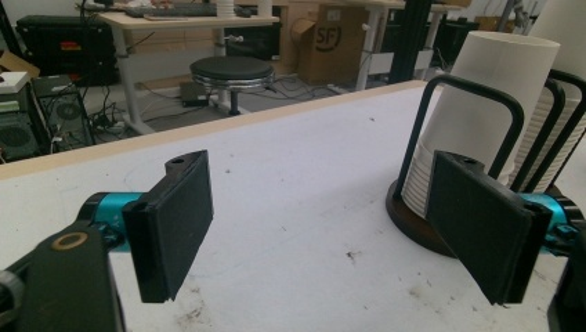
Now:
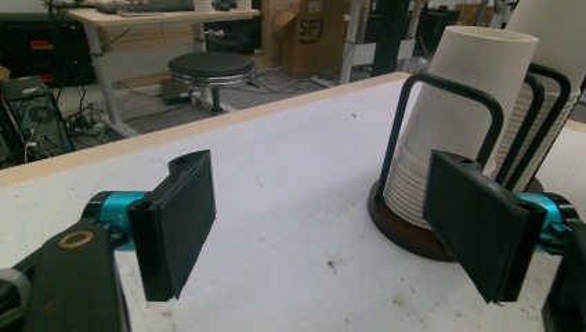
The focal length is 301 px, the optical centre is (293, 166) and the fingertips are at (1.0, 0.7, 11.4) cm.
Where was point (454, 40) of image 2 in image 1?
[476, 44]
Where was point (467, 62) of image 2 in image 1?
[488, 65]
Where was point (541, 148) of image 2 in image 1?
[561, 153]
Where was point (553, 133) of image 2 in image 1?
[574, 139]
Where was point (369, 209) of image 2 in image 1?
[387, 207]
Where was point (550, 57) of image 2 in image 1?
[572, 65]
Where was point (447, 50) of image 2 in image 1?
[469, 53]
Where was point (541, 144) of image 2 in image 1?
[561, 149]
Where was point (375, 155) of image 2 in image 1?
[393, 157]
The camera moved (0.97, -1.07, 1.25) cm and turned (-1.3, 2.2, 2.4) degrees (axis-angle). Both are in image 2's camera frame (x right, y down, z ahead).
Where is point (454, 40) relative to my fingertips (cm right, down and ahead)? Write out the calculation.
Same point in image 1: (476, 44)
Lens distortion: small
Without the rotation = (476, 44) rotated by (1.3, -2.2, -2.4) degrees = (457, 32)
Disparity in y = 32 - 40 = -8 px, too small to triangulate
Estimated depth ≈ 18.7 cm
Right of the camera = (x - centre x) · depth / focal length = (454 - 293) · 18.7 / 301 = 10.0 cm
Down from the camera = (y - centre y) · depth / focal length = (40 - 166) · 18.7 / 301 = -7.8 cm
Offset = (right, down, depth) - fingertips = (10.0, -7.8, 18.7) - (1.0, 0.7, 11.4) = (9.0, -8.5, 7.3) cm
Between the fingers? no
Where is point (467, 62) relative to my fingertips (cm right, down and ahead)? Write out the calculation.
Same point in image 1: (488, 65)
Lens distortion: small
Without the rotation = (488, 65) rotated by (1.3, -2.2, -2.4) degrees = (469, 52)
Disparity in y = 52 - 62 = -10 px
Pixels from centre = 52 - 166 = -114 px
Depth = (focal length · move down - pixels from centre · move ahead) / disparity = (301 · (-1.07) - (-114) · 1.25) / (-10) = (-322.07 - (-142.5)) / (-10) = -179.57 / (-10) = 18.0 cm
Right of the camera = (x - centre x) · depth / focal length = (467 - 293) · 18.0 / 301 = 10.4 cm
Down from the camera = (y - centre y) · depth / focal length = (62 - 166) · 18.0 / 301 = -6.2 cm
Offset = (right, down, depth) - fingertips = (10.4, -6.2, 18.0) - (1.0, 0.7, 11.4) = (9.4, -6.9, 6.6) cm
Between the fingers? no
